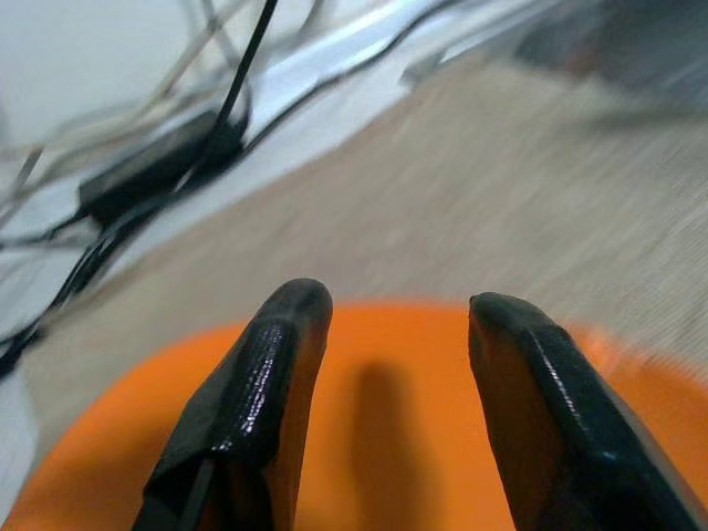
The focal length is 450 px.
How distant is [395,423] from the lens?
0.124m

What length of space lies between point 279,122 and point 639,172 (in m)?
0.273

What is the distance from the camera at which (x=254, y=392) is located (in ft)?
0.208

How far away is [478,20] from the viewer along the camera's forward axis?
14.78 inches

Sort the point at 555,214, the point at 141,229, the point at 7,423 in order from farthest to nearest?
the point at 141,229 → the point at 7,423 → the point at 555,214

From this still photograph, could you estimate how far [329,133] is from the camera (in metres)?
0.334

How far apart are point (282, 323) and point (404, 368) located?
2.95 inches

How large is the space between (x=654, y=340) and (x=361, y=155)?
0.194 m

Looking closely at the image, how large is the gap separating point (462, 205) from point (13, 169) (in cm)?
34.8

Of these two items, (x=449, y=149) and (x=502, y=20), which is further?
(x=502, y=20)

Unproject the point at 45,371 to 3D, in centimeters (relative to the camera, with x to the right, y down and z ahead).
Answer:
(-16.8, 5.4, 24.1)

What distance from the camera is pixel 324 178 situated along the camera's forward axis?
27.7 centimetres

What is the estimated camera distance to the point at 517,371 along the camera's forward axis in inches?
2.90

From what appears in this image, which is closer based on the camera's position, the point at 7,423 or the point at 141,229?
the point at 7,423

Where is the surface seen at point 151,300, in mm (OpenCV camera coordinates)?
(-116, 17, 250)

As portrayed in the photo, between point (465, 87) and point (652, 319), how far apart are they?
7.91 inches

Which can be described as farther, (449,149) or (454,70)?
(454,70)

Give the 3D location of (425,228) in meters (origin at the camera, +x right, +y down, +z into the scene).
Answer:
(0.031, -0.019, 0.210)

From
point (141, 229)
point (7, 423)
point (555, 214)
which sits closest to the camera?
point (555, 214)

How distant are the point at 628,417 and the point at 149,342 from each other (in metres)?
0.216

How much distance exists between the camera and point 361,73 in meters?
0.382

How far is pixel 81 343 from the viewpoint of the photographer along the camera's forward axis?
0.243 m

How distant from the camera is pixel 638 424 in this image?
6.2cm
